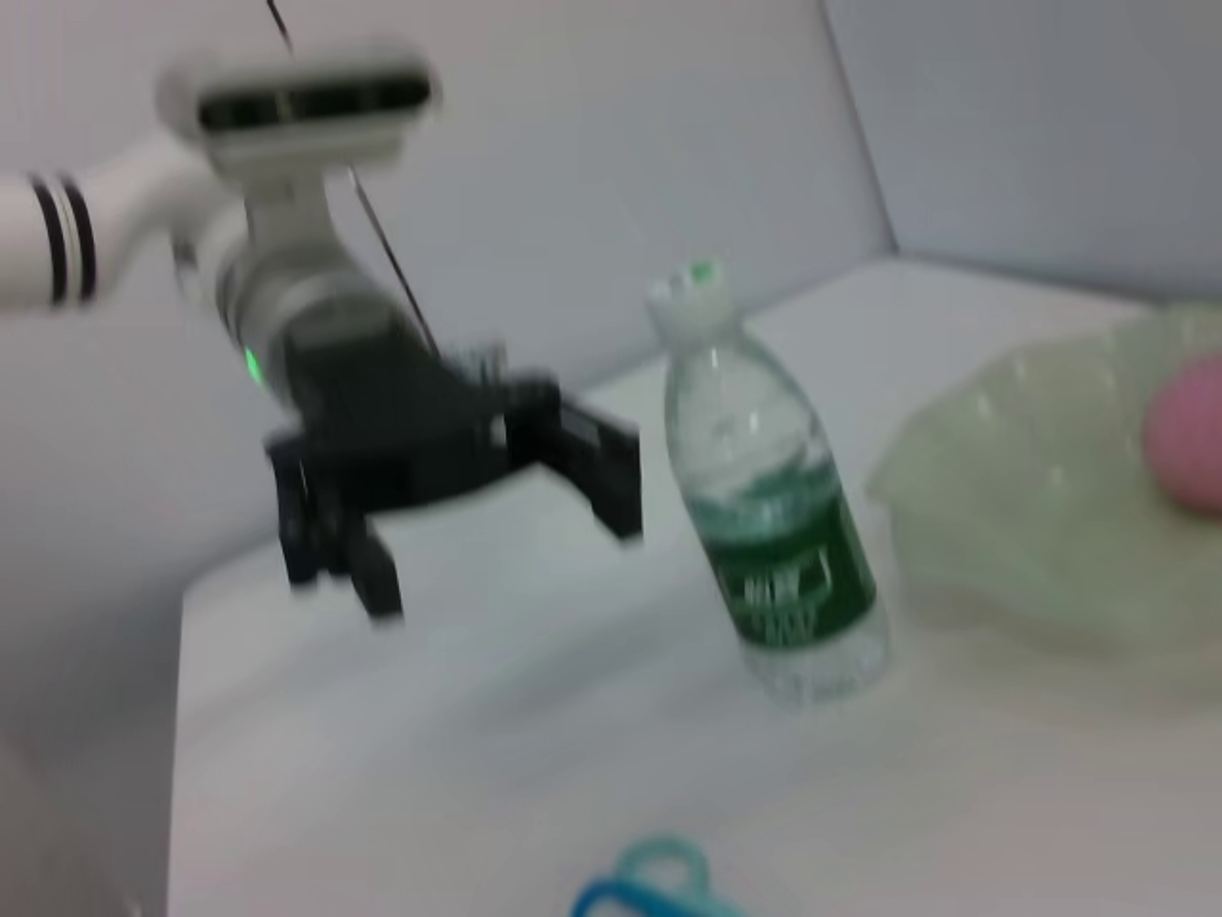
the bottle len ... 17.7 cm
straight-line distance the bottle @ (774, 518) to the plate @ (1051, 518) ... 15.6 cm
the bottle observed depth ... 42.1 cm
the plate distance from viewpoint ... 50.6 cm
width of the bottle ... 5.8 cm
